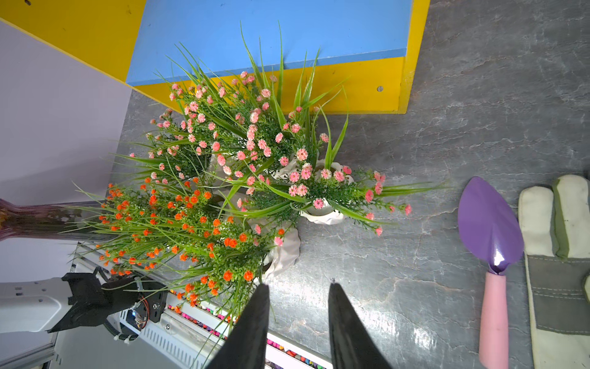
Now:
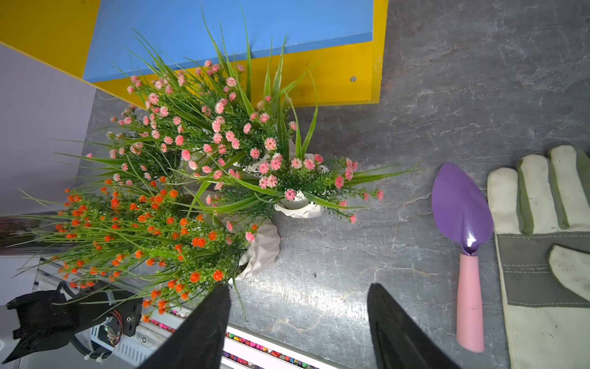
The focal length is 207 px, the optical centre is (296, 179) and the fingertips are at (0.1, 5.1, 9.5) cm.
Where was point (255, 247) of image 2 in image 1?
[278, 249]
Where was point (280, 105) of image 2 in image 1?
[308, 114]
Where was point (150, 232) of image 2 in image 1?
[184, 229]
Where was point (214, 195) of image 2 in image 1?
[244, 198]
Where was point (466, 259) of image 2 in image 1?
[492, 278]
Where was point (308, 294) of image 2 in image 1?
[325, 299]
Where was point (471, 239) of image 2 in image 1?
[498, 258]
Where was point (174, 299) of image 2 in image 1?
[203, 293]
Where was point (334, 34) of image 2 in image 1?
[368, 50]
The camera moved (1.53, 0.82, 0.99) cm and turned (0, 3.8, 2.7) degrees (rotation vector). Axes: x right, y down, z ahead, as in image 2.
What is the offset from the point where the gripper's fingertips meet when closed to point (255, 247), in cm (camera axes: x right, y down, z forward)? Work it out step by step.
In image 1: (278, 249)
Lens distortion: small
Corrected for the turn = (278, 249) rotated by (0, -3.8, -2.7) degrees = (267, 251)
Parallax in x = 267 - 255 = 12 px
Pixels from centre = 267 - 296 = -29 px
Depth = (focal length * move right - pixels from centre * move ahead) / parallax = (207 * 1.53 - (-29) * 0.99) / 12 = (316.71 - (-28.71)) / 12 = 345.42 / 12 = 28.8 cm
Right of the camera ~ -5.7 cm
Down from the camera ~ 8.8 cm
From the fingertips = (right, down, depth) - fingertips = (-5.7, 8.8, 28.8) - (0.1, 5.1, 9.5) = (-5.8, 3.7, 19.3) cm
Would closing now pinch that exact spot? no
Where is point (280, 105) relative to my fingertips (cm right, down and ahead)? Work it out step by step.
In image 1: (308, 114)
Lens distortion: small, but non-square pixels can throw off triangulation
Depth ~ 26.0 cm
Right of the camera ~ -2.1 cm
Down from the camera ~ -8.6 cm
From the fingertips = (right, down, depth) - fingertips = (-2.1, -8.6, 26.0) - (0.1, 5.1, 9.5) = (-2.2, -13.7, 16.5) cm
Would closing now pinch that exact spot? no
